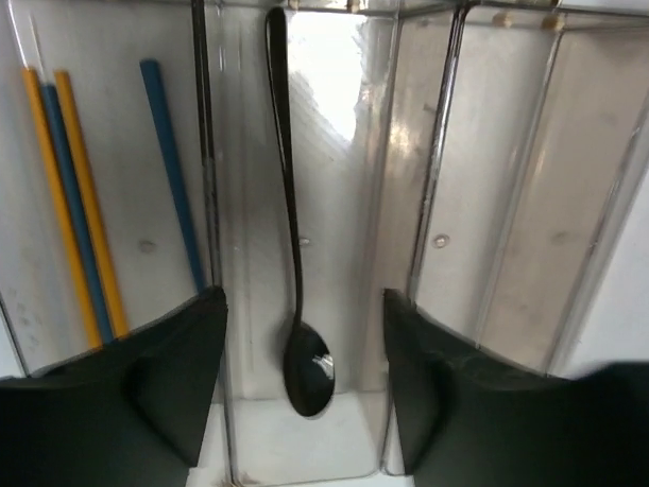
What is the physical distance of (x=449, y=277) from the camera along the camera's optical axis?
0.247 meters

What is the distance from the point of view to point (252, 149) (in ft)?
0.642

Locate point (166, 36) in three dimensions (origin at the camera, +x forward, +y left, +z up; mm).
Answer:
(170, 65, 85)

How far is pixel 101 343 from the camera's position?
0.741 ft

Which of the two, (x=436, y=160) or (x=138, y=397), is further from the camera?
(x=436, y=160)

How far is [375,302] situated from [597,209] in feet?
0.460

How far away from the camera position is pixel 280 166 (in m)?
0.201

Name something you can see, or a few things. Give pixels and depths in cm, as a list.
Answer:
- organiser tray [445, 151]: 21.2 cm
- black spoon [292, 246]: 22.0 cm

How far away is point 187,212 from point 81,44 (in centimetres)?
8.1

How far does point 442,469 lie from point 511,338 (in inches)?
9.12

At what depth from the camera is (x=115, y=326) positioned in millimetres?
223

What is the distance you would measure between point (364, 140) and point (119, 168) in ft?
0.378

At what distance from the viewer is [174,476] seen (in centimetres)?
9.3

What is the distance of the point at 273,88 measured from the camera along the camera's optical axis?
0.184 m

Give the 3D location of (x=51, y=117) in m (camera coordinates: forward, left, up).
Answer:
(0.176, 0.117, 0.054)

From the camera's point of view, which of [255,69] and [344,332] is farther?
[344,332]

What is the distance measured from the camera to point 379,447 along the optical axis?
305 mm

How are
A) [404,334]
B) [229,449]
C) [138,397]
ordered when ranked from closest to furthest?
[138,397] < [404,334] < [229,449]
